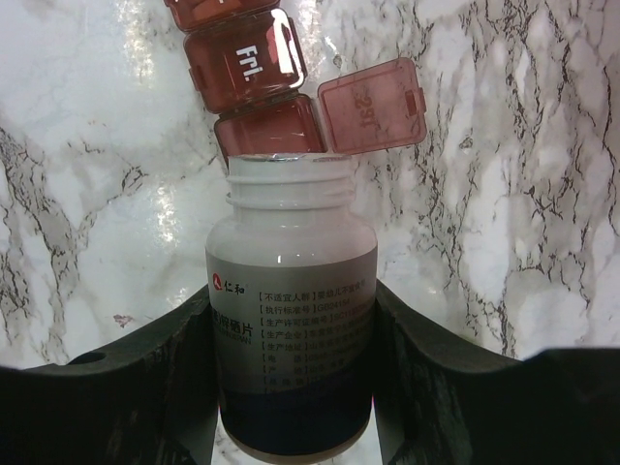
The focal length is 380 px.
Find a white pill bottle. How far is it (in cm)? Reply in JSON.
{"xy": [292, 261], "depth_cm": 9.2}
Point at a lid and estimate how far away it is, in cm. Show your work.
Position in the image: (373, 107)
Edge pixels: (364, 70), (385, 148)
Span in pixels = sqrt((385 - 364)**2 + (148 - 70)**2) = 81 px
Actual span ~ 2.7 cm
Depth = focal length * actual span / span in pixels = 380 * 2.7 / 81 = 12.7 cm
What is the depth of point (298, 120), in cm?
14.4
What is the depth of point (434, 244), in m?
0.189
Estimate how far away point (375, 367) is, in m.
0.117
